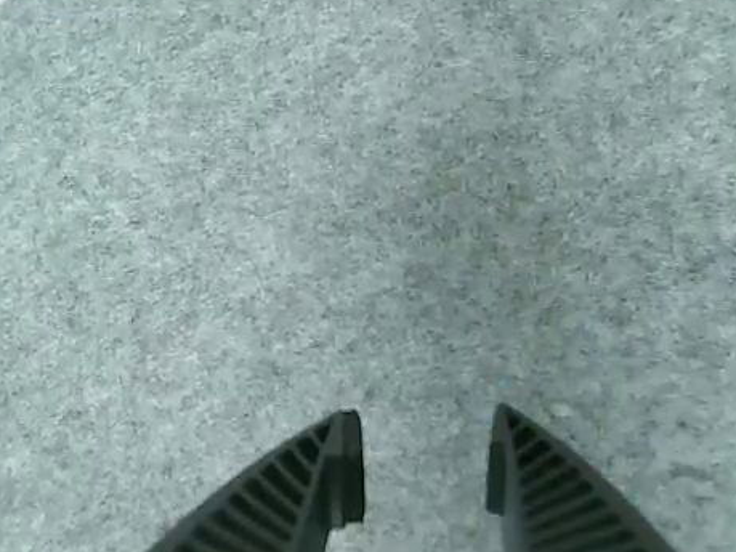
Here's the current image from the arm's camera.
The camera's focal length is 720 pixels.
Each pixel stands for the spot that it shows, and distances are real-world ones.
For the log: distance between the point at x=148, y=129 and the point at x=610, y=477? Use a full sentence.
The estimated distance from the point at x=610, y=477 to the point at x=148, y=129 is 197 millimeters.

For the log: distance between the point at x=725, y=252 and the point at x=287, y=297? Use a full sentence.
The estimated distance from the point at x=287, y=297 to the point at x=725, y=252 is 144 millimeters.

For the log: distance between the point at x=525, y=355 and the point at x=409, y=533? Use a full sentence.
The estimated distance from the point at x=409, y=533 to the point at x=525, y=355 is 67 millimeters.

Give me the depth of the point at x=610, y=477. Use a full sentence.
The point at x=610, y=477 has a depth from the camera of 217 millimeters.

